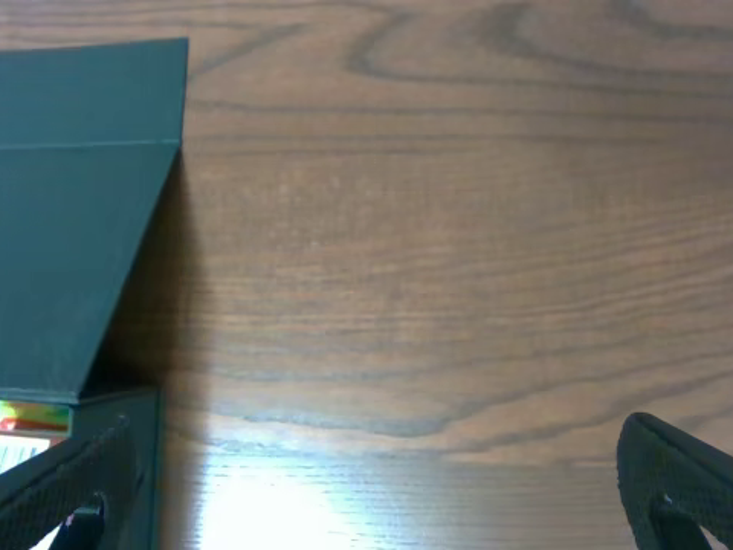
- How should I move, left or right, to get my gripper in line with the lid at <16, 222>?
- left
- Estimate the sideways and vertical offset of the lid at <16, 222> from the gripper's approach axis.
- left 23.5 cm, then down 3.3 cm
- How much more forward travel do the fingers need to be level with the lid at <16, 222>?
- around 23.6 cm
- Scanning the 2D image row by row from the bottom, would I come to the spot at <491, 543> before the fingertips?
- yes
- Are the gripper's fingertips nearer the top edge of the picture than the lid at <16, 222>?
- no
